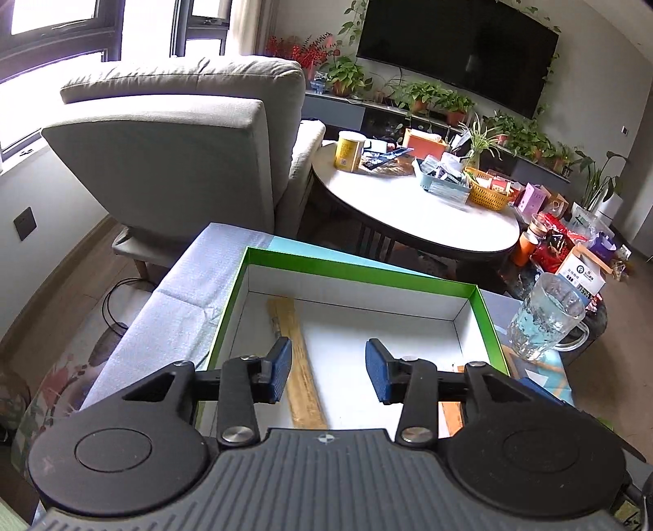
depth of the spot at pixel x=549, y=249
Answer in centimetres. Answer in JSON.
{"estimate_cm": 85.3}
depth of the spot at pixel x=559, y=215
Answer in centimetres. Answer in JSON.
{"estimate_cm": 203.0}
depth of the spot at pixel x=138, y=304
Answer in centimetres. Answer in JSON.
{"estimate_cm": 89.4}
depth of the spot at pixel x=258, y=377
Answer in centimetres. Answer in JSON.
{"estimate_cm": 10.0}
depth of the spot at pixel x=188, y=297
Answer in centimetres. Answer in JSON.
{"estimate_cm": 34.1}
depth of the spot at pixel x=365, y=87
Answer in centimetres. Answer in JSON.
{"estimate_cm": 203.3}
